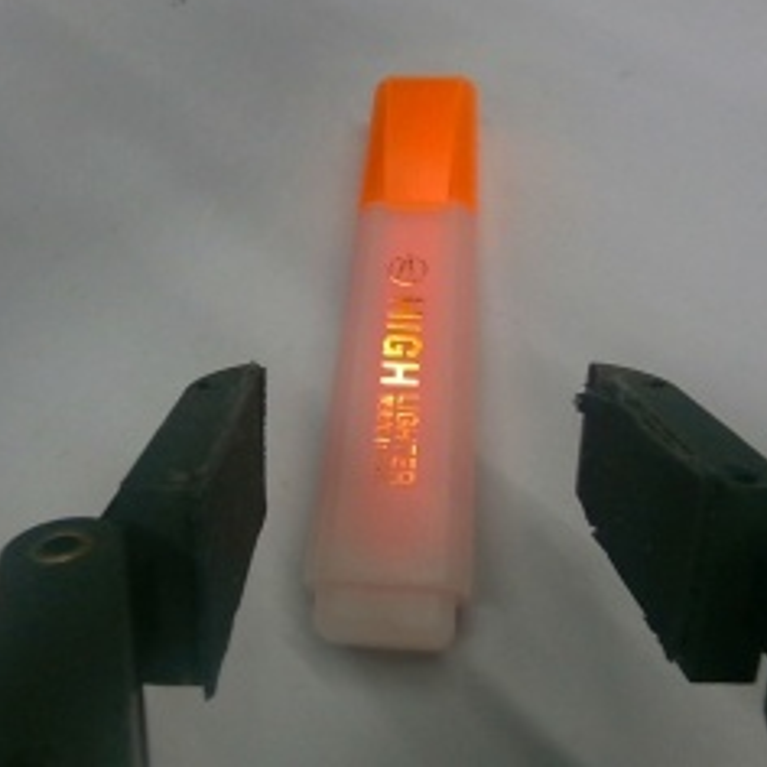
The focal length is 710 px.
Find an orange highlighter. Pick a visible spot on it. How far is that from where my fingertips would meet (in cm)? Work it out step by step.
Where the fingertips would meet: at (418, 417), depth ≈ 11.2 cm
Orange highlighter: at (391, 563), depth ≈ 10.0 cm
Ahead = object depth − fingertip depth = 10.0 − 11.2 = -1.2 cm
Right of the fingertips ≈ -0.5 cm
Down from the fingertips ≈ 2.0 cm
Total distance = √(ahead² + right² + down²) = √((-1.2)² + (-0.5)² + 2.0²) = 2.4 cm
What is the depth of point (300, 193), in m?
0.16
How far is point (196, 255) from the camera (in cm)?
15.0
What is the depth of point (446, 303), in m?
0.12
